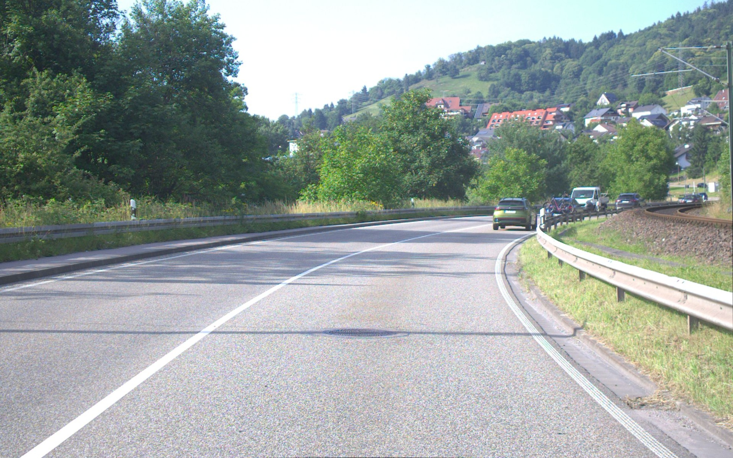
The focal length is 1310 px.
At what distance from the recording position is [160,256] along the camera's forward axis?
30.6 m

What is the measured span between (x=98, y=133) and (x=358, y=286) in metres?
21.6

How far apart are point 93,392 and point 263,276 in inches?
569

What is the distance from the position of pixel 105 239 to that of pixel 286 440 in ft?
78.8

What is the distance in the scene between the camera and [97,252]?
30.1m

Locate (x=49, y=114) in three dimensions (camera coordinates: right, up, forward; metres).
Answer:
(-10.13, 3.52, 42.03)

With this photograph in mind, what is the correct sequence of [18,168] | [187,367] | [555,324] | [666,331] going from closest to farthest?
[187,367] → [666,331] → [555,324] → [18,168]

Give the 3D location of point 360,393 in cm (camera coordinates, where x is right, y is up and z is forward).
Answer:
(-3, -134, 1043)

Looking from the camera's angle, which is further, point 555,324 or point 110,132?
point 110,132

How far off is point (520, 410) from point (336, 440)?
1943mm

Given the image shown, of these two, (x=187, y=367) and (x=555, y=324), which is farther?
(x=555, y=324)

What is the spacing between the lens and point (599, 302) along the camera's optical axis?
675 inches

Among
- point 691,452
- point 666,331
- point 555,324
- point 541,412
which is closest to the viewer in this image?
point 691,452

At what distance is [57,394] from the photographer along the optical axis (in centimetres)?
1010

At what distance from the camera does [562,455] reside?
8145mm

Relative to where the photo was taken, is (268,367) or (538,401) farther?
(268,367)

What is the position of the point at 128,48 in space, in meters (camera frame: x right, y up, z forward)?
(-7.80, 5.79, 43.35)

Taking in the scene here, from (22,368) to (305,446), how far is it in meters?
4.25

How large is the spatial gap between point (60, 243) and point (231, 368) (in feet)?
58.0

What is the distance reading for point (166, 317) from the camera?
16.5 metres

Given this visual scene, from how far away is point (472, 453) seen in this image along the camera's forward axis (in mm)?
8068

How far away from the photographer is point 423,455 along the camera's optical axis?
8057 millimetres

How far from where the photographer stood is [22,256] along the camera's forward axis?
2587 cm
